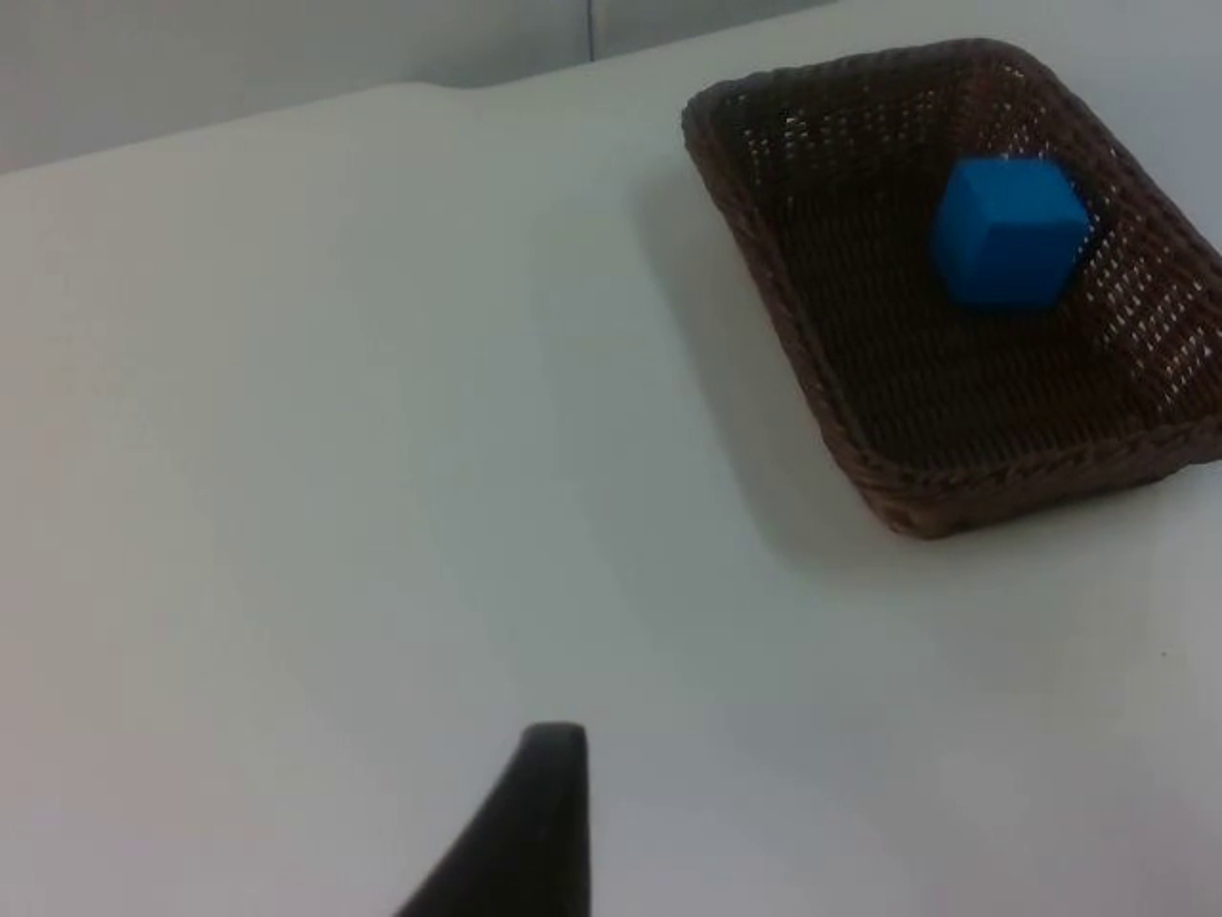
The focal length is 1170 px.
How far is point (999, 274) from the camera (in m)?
0.551
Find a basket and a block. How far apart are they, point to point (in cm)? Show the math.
Basket: pixel (774, 308), depth ≈ 49.9 cm
Block: pixel (1011, 230), depth ≈ 53.3 cm
Gap across the image ≈ 11.8 cm
Depth gap = 53.3 - 49.9 = 3.4 cm
Distance = sqrt(gap across the image^2 + depth gap^2) = sqrt(11.8^2 + 3.4^2) = 12.3 cm
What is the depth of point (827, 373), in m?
0.473
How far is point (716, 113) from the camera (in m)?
0.598
